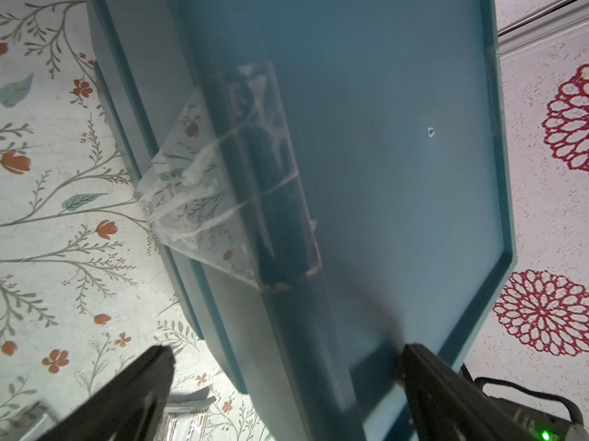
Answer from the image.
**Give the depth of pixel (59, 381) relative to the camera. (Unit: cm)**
Approximately 19.8 centimeters.

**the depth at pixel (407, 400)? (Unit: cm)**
Approximately 9.8 centimeters.

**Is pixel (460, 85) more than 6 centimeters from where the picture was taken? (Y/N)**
Y.

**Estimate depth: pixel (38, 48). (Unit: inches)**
Approximately 7.5 inches.

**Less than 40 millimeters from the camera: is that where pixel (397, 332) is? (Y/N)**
N.

